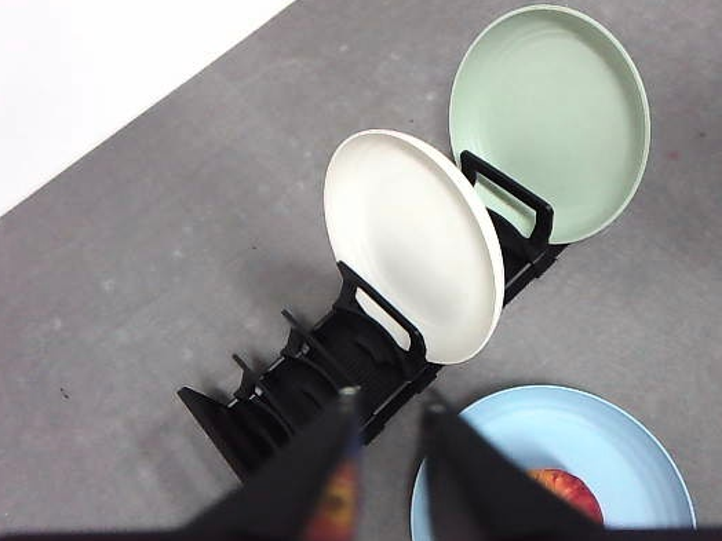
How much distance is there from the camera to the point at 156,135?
79.9cm

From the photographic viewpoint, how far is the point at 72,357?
658mm

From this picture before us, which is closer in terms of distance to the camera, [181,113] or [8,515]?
[8,515]

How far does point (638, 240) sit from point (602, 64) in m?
0.170

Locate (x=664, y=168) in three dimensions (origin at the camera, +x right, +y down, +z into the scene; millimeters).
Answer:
(297, -100, 603)

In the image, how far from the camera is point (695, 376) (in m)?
0.498

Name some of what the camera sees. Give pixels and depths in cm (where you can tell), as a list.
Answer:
- rack (338, 372): 56.0 cm
- blue plate (561, 427): 49.0 cm
- apple (572, 492)

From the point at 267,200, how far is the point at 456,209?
302 millimetres

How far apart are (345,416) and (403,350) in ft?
1.449

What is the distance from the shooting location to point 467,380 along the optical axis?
21.43 inches

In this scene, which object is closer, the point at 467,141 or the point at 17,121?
the point at 467,141

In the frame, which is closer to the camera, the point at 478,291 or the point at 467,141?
the point at 478,291

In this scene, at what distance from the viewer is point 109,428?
0.606 meters

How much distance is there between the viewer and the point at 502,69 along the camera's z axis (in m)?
0.562

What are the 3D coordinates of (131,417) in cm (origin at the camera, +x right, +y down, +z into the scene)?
(-21.8, 14.1, 60.6)

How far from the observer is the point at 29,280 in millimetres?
726

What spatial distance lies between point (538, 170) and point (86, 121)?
21.59 inches

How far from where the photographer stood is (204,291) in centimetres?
66.2
